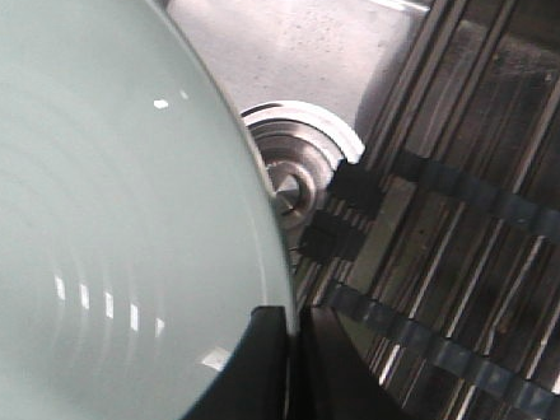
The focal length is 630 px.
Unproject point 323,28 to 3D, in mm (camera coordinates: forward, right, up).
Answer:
(447, 32, 131)

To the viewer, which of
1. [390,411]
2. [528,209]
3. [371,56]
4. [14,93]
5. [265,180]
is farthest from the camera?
[371,56]

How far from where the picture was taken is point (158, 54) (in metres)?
0.131

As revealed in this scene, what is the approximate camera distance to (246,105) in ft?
1.516

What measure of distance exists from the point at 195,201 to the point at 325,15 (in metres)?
0.345

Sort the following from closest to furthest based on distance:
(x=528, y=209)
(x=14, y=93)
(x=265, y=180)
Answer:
(x=265, y=180)
(x=14, y=93)
(x=528, y=209)

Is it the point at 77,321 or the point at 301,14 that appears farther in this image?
the point at 301,14

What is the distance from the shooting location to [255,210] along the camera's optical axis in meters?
0.129

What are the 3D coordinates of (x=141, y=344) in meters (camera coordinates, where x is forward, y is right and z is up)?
(0.143, -0.031, -0.030)

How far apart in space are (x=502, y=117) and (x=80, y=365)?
0.301m

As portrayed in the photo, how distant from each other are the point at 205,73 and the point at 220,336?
5.6cm

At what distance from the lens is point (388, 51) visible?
0.431 m

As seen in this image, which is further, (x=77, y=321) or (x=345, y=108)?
(x=345, y=108)

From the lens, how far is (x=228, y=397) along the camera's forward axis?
3.29 inches

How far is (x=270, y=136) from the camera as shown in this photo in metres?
0.451

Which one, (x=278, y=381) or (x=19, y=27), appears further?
(x=19, y=27)

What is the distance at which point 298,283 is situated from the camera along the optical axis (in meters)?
0.240

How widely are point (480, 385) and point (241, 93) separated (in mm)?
273

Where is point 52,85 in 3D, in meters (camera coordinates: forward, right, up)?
(0.144, -0.052, 0.028)

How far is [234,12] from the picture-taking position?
0.471 metres

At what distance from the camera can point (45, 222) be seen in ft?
0.491

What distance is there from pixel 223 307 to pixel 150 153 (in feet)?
0.122
